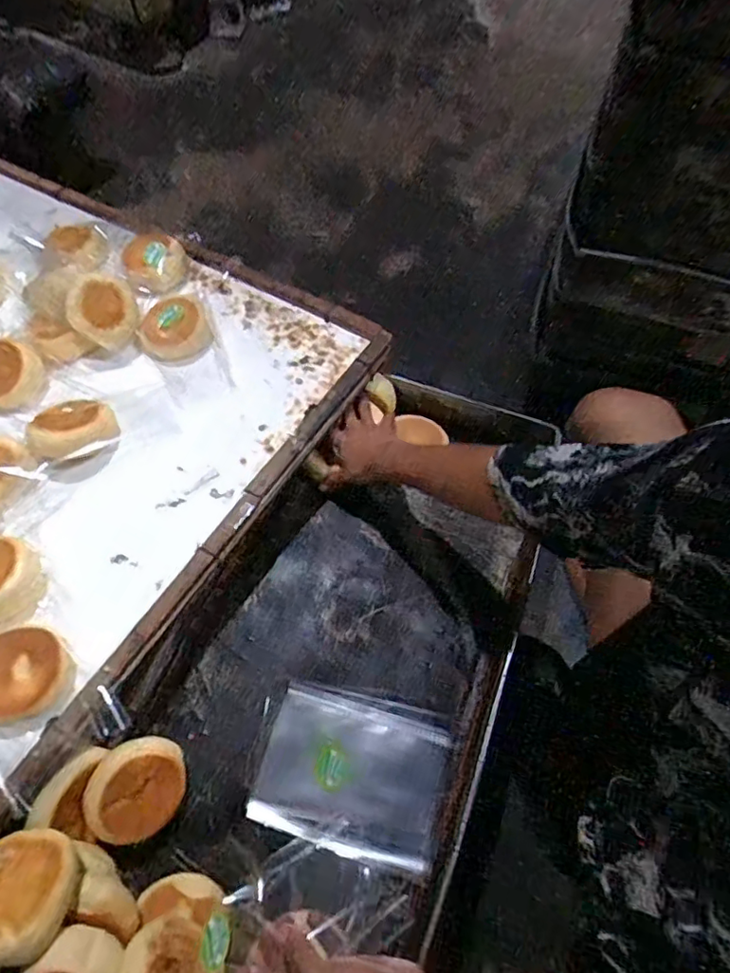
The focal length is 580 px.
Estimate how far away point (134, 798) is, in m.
0.551
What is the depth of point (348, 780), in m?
0.593
